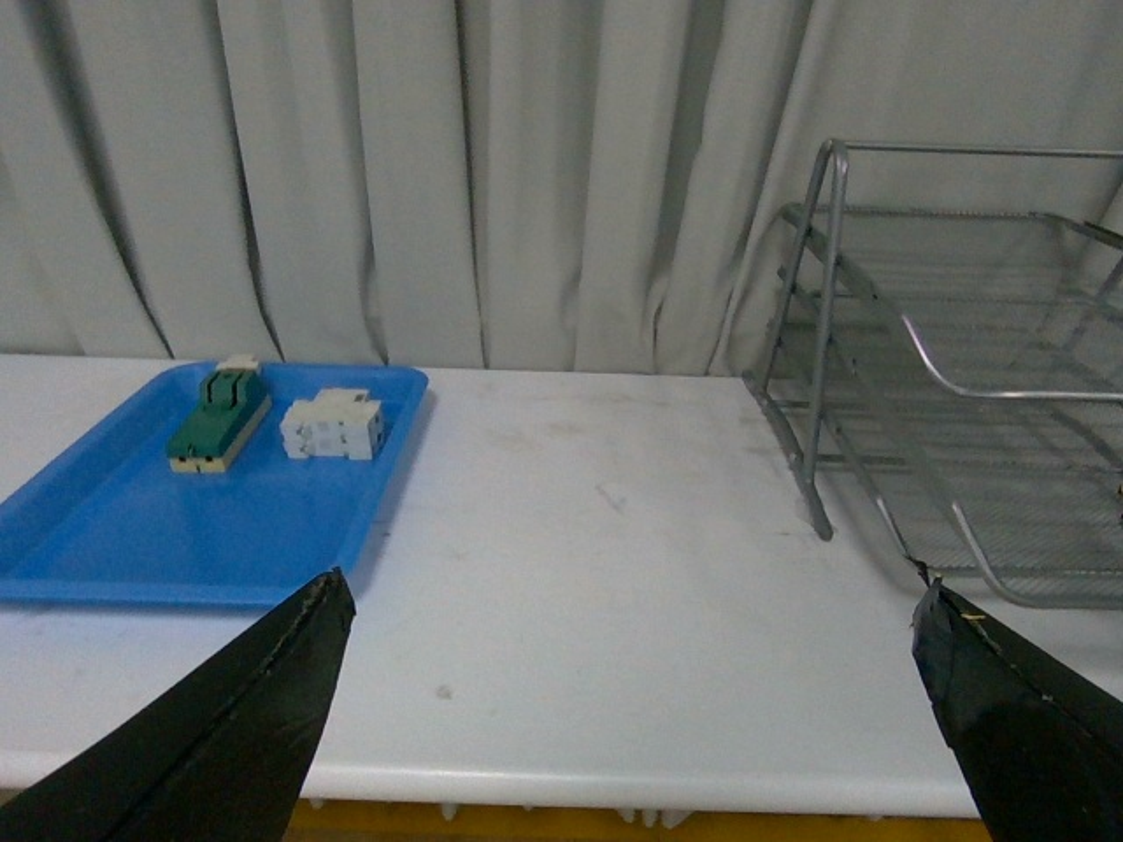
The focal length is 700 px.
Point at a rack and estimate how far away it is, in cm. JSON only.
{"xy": [1015, 456], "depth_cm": 64.3}
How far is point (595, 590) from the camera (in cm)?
48.3
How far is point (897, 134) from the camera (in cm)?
61.4
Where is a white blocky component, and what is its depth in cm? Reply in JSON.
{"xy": [341, 421], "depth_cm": 59.4}
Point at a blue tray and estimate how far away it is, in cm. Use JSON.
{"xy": [107, 527], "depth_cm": 52.4}
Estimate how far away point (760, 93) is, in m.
0.603
